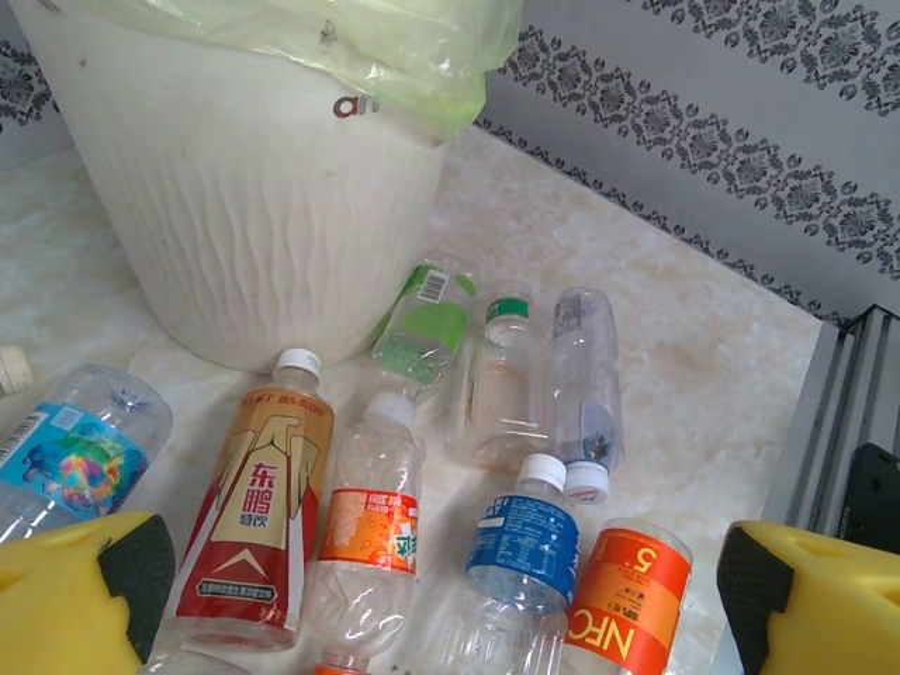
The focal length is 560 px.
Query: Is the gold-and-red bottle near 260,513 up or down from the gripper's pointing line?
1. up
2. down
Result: 2
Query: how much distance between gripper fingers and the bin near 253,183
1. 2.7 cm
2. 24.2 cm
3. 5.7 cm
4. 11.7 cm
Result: 2
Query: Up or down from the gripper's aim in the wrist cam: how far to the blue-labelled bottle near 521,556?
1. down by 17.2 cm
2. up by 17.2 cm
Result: 1
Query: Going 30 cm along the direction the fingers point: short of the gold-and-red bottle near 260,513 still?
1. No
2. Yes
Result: 1
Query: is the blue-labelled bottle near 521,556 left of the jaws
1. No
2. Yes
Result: 1
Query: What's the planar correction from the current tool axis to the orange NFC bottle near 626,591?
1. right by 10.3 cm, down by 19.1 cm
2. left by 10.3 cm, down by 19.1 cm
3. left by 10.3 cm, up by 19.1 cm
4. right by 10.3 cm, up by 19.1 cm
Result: 1
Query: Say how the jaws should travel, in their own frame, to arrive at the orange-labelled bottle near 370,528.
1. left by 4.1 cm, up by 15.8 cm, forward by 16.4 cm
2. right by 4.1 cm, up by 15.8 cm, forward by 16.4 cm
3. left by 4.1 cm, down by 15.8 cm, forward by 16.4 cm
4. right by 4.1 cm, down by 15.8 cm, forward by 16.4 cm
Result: 3
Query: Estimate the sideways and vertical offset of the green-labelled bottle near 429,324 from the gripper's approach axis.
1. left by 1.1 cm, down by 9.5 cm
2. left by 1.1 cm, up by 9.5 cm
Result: 1
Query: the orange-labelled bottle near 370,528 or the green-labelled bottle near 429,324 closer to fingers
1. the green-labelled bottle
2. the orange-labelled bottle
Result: 2
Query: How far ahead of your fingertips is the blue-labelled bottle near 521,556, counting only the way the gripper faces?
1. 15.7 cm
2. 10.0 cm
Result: 1
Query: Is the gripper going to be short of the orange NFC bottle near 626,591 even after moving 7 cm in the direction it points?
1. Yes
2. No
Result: 1
